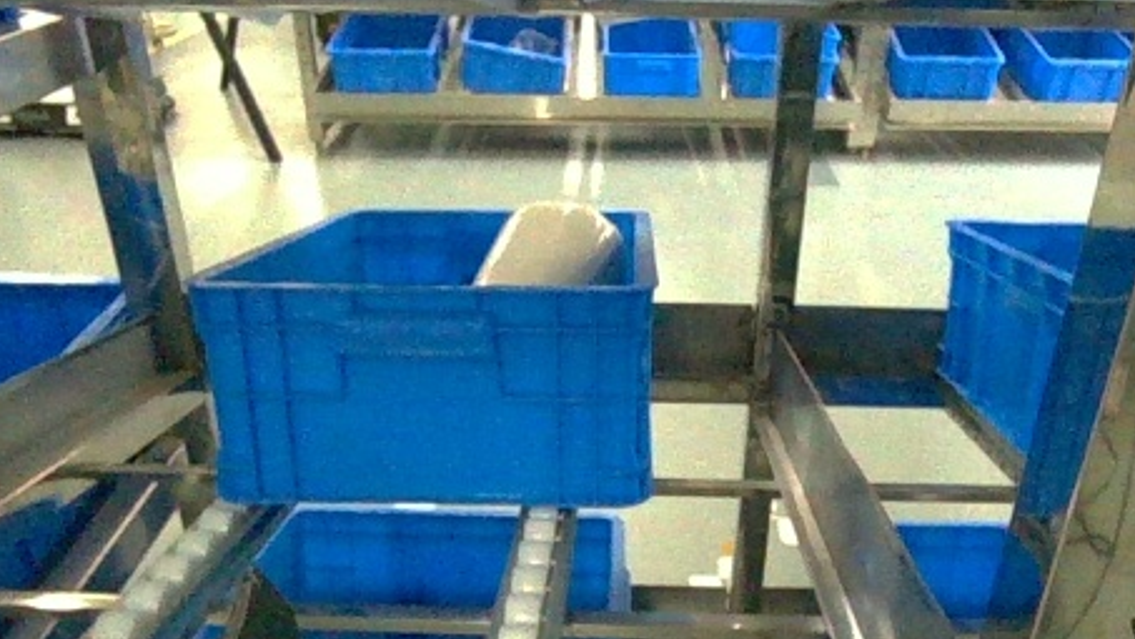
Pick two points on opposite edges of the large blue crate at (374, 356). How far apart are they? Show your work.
Actual span ≈ 30.6 cm
Opposite edges: (208, 355), (649, 359)
Span in pixels = √((649 − 208)² + (359 − 355)²) = 441 px
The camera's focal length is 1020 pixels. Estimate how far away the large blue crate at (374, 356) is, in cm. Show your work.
Depth = focal length × actual span ÷ span in pixels = 1020 × 30.6 ÷ 441 = 70.8 cm
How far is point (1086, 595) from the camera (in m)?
0.331
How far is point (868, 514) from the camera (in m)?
0.657
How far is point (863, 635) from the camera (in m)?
0.639
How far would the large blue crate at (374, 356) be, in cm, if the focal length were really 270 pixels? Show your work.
Depth = focal length × actual span ÷ span in pixels = 270 × 30.6 ÷ 441 = 18.7 cm
